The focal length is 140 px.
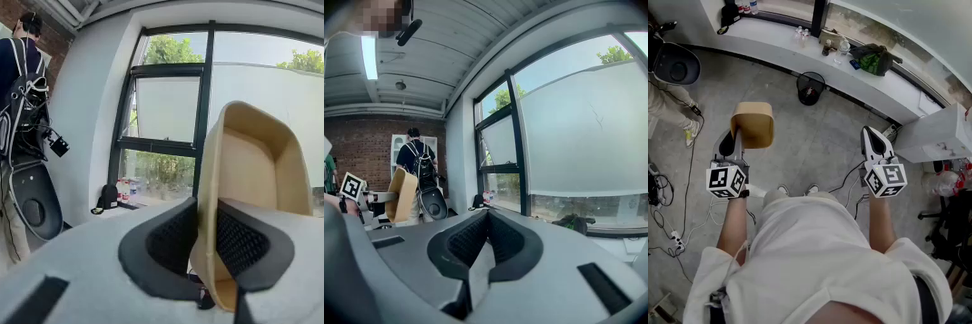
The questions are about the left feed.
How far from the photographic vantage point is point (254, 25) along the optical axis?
2.784ft

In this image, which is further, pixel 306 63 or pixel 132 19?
pixel 132 19

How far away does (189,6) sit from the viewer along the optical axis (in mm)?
882

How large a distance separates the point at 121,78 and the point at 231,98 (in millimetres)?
1215

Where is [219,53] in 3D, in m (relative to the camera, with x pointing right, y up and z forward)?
(0.572, 1.182, 1.108)

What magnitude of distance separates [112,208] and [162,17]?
7.373 feet

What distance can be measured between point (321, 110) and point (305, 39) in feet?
3.235

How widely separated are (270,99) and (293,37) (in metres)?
1.001

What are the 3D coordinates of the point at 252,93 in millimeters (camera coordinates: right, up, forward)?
(861, 646, 1013)

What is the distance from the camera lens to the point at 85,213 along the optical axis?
1.347 metres

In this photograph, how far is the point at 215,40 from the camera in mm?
1107

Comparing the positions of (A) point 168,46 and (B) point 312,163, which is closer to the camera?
(B) point 312,163

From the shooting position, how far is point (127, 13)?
1.159 meters

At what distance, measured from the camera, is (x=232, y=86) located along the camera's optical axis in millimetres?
1086

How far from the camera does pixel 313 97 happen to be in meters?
0.734

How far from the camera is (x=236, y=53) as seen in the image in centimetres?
103.2

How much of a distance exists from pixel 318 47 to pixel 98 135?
109.65 inches

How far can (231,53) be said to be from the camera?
3.466ft

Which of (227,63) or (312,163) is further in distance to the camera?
(227,63)

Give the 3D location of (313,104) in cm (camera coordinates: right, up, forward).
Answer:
(149.4, 50.8, 74.7)

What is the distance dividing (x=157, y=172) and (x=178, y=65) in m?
1.148
